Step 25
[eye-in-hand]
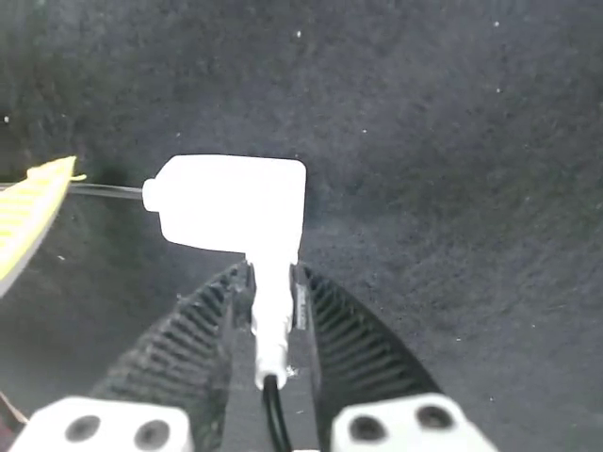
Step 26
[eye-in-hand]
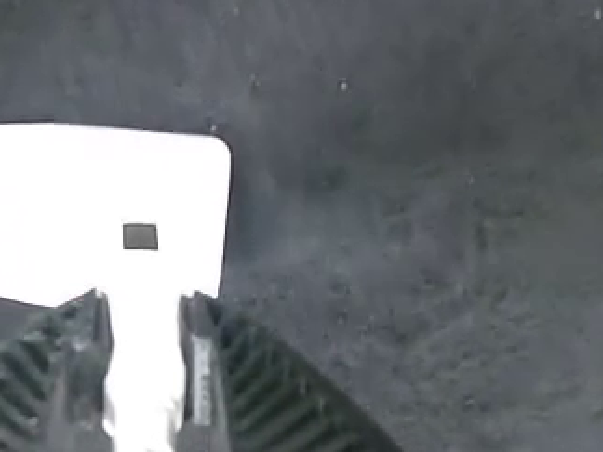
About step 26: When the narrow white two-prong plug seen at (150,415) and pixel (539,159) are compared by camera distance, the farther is pixel (539,159).
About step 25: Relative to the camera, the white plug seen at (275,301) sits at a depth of 4.9 inches.
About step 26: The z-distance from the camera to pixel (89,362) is 4.5 inches.
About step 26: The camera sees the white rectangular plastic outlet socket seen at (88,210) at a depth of 5.6 inches.
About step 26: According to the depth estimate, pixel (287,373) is 4.5 inches from the camera.
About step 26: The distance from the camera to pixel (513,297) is 7.0 inches.
